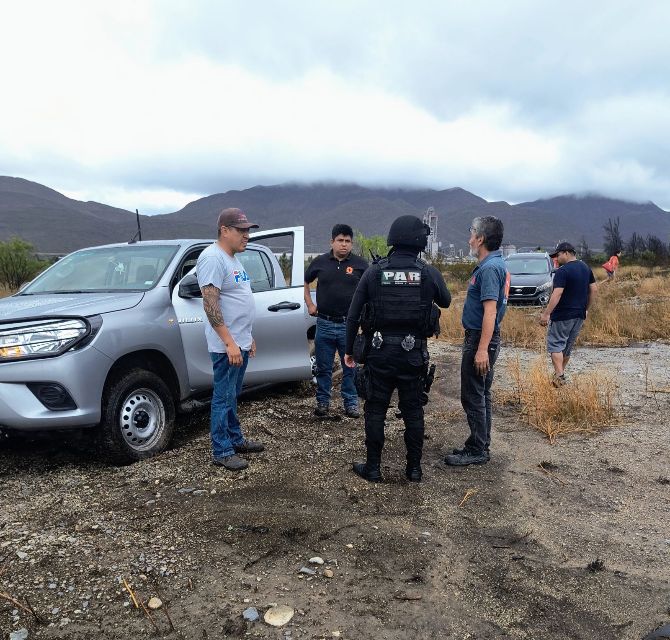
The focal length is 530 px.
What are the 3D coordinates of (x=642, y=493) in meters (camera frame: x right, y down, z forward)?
(2.10, 1.19, 3.60)

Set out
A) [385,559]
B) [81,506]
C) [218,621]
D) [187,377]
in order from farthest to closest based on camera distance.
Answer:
[187,377], [81,506], [385,559], [218,621]

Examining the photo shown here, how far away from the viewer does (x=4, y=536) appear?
2.93 m

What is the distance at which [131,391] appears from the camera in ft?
12.5

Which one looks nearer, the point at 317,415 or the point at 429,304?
the point at 429,304

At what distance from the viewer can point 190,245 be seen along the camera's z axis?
15.9 ft

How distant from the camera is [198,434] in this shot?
15.5ft

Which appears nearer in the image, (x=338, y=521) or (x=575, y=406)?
(x=338, y=521)

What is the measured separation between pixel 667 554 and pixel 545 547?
64 centimetres

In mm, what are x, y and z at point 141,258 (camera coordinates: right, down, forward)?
(-1728, -546, 4695)

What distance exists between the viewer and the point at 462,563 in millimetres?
2771

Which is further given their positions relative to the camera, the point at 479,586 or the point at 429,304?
the point at 429,304

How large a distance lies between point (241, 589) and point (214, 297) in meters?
1.91

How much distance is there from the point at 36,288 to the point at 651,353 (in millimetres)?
8414

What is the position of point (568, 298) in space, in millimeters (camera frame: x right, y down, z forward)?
(2766, -253, 6223)

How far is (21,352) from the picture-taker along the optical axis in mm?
3371

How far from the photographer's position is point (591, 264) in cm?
4341

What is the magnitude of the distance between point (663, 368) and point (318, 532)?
6195 millimetres

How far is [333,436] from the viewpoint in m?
4.70

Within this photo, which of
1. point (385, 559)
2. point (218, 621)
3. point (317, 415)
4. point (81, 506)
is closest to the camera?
point (218, 621)

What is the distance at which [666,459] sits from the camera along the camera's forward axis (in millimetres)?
4148

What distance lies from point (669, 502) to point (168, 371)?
371 centimetres

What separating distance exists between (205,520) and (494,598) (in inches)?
65.6
